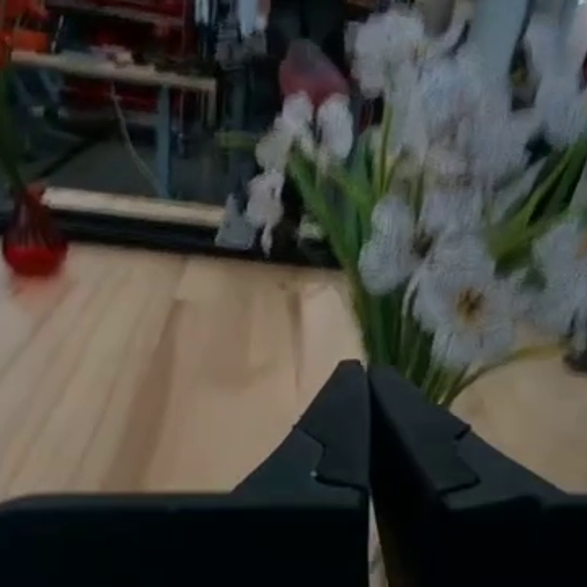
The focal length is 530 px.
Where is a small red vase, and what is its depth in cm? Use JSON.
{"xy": [33, 238], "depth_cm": 59.8}
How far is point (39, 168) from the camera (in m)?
3.349
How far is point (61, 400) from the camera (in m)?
0.444
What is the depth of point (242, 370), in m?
0.517
